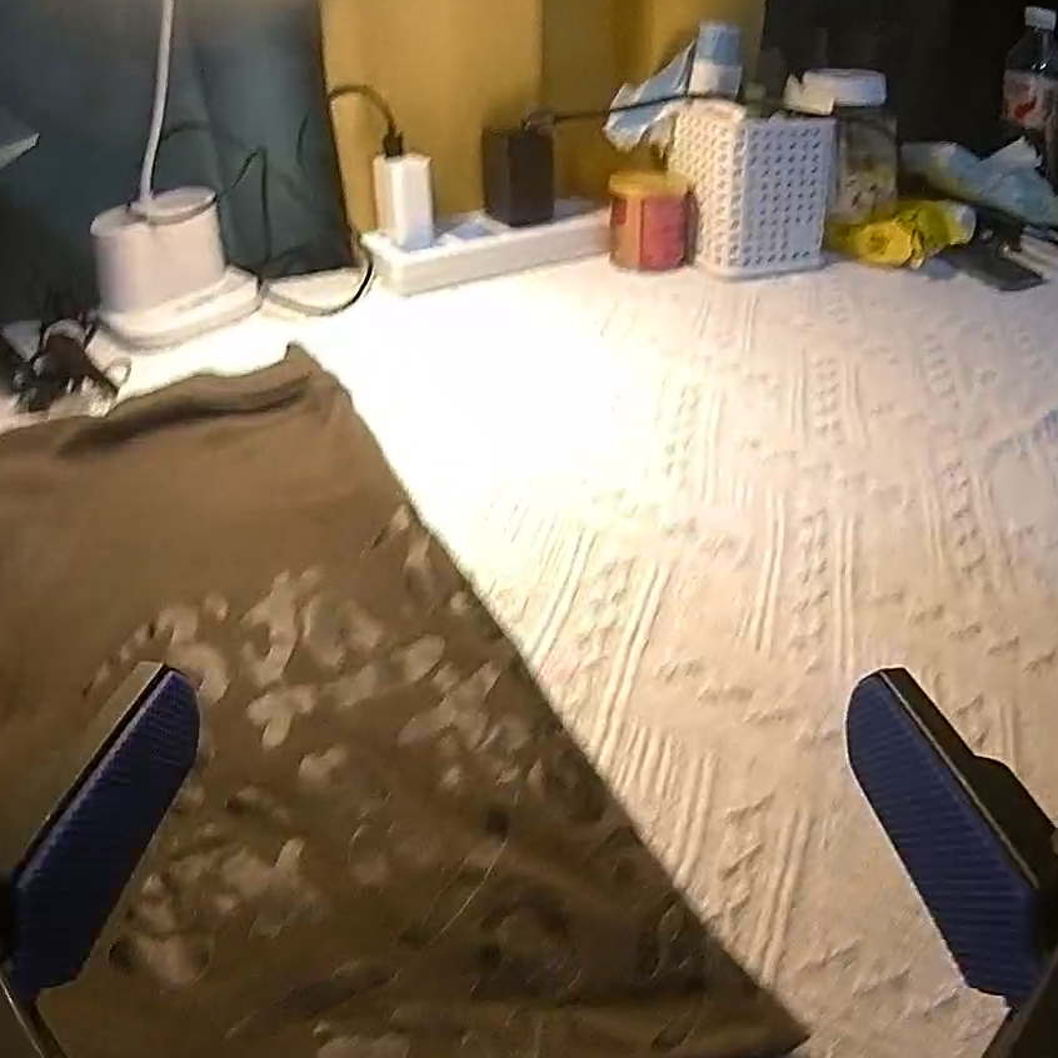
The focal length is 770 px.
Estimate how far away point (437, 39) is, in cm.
46.7
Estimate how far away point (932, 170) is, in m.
0.53
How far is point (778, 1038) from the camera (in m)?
0.13
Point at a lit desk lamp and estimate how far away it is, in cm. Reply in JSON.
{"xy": [169, 253], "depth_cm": 45.6}
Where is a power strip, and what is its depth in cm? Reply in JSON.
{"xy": [482, 253], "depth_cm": 51.2}
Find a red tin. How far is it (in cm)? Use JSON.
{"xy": [650, 221], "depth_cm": 51.1}
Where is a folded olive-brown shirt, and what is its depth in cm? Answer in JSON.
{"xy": [282, 728], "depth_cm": 20.9}
